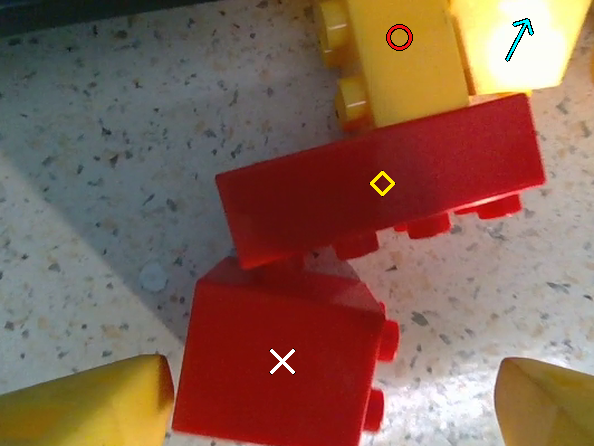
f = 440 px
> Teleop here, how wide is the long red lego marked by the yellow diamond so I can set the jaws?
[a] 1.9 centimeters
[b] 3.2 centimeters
a
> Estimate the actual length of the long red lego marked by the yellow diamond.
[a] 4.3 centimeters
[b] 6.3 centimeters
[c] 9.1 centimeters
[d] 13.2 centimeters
b
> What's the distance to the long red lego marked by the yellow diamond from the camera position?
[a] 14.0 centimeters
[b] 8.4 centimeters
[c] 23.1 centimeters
b
